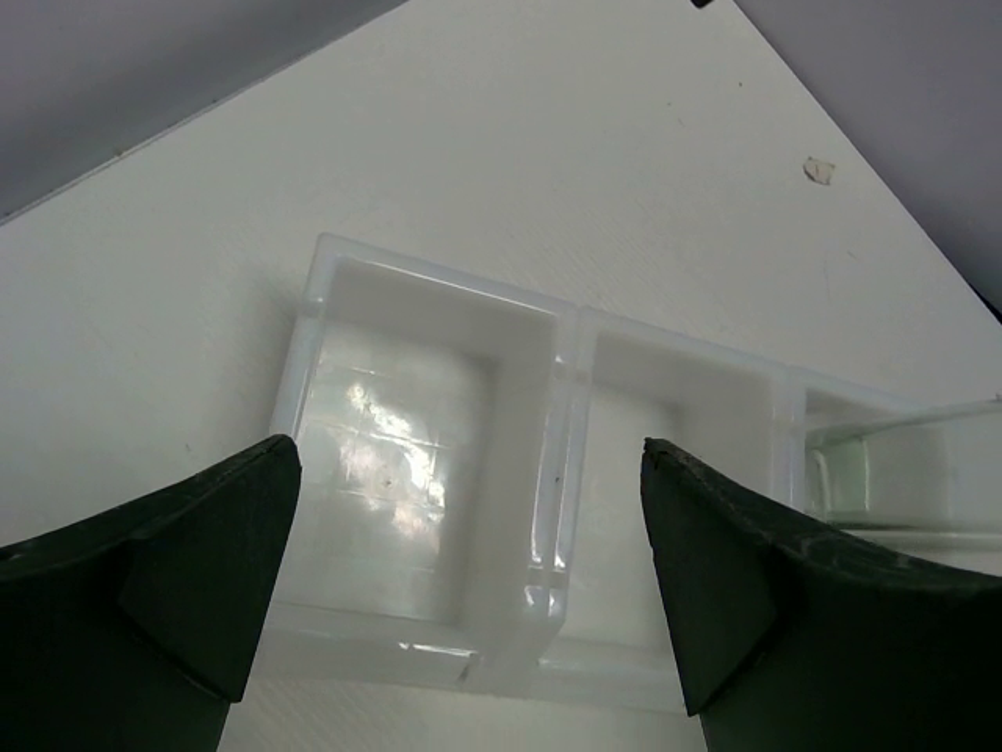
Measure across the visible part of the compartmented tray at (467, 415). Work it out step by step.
Actual span ~ 18.1 cm
Edges: (514, 696), (620, 318)
Span in the image = sqrt((620 - 514)**2 + (696 - 318)**2) = 393 px
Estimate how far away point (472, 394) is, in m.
0.34
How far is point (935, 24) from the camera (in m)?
0.42
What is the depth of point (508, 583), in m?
0.26
